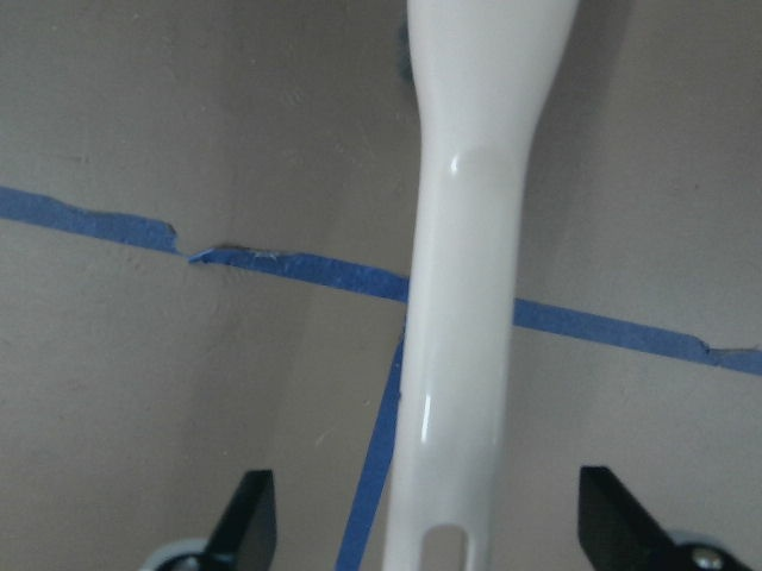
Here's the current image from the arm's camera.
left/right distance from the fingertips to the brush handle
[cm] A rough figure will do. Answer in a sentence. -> In the left-right direction, the brush handle is displaced from the claw by 1 cm to the right.
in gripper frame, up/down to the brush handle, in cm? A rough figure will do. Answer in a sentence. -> Measured in the wrist cam image, the brush handle's vertical distance from the end effector's aim line is 11 cm up.
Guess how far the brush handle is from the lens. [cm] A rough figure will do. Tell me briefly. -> The brush handle sits 12 cm from the camera.
